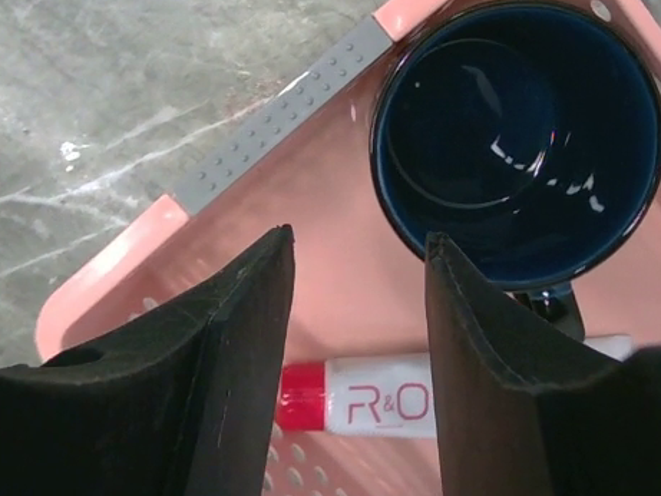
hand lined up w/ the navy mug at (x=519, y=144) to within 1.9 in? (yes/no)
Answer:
No
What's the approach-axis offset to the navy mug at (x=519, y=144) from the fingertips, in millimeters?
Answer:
92
